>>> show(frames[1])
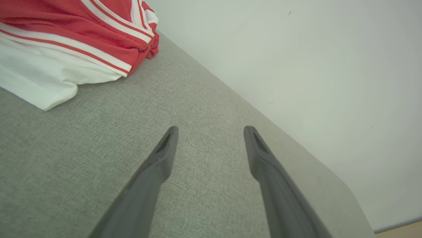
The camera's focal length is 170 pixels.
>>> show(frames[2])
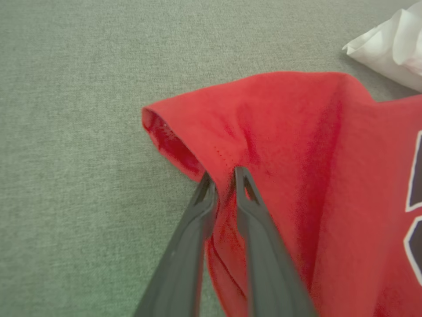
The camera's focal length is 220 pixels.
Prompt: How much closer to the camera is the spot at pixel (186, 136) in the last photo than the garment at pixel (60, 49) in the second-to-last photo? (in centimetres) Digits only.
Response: 5.9

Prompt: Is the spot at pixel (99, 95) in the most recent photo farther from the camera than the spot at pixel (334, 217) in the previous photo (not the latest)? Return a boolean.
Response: false

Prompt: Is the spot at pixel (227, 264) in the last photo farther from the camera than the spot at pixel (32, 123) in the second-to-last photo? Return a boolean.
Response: false

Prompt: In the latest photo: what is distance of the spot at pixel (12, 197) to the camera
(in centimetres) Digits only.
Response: 11.0

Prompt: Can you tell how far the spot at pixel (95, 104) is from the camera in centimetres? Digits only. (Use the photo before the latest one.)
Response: 17.7

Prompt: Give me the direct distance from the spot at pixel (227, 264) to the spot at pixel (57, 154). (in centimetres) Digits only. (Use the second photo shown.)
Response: 11.0

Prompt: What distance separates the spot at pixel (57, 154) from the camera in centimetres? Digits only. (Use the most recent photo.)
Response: 12.0

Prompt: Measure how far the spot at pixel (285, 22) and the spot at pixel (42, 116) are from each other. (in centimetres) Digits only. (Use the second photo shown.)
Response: 20.6

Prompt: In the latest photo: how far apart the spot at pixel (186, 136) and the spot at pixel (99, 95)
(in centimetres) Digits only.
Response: 7.2

